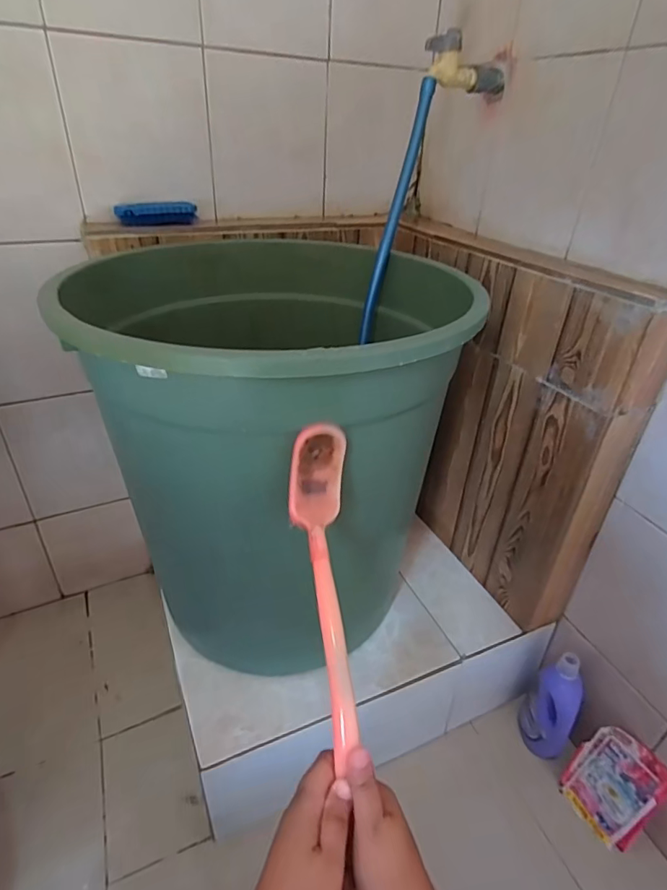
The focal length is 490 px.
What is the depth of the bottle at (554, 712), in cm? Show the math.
Endpoints: (573, 653), (532, 753)
Physical size ≈ 17.2 cm
Size in pixels = √((573 − 532)² + (753 − 653)²) = 108 px
Depth = focal length × physical size ÷ size in pixels = 490 × 17.2 ÷ 108 = 78.0 cm
